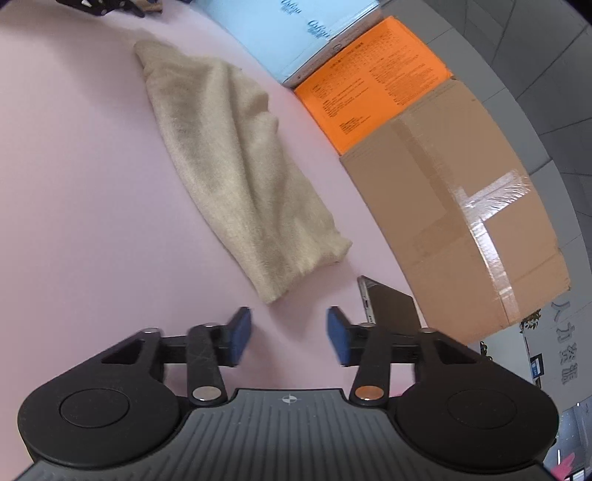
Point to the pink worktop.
x=74, y=184
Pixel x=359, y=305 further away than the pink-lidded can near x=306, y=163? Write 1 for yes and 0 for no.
Not in this picture
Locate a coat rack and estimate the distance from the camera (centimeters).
Coat rack not found
